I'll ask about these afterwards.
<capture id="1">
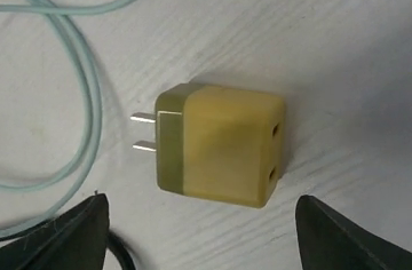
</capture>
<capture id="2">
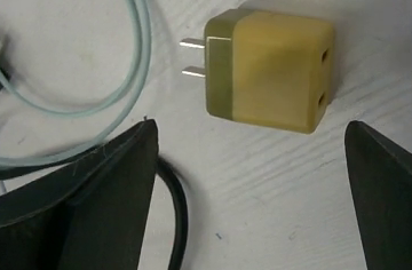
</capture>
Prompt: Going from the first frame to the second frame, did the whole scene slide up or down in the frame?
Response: Up.

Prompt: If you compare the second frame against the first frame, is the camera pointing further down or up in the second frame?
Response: Down.

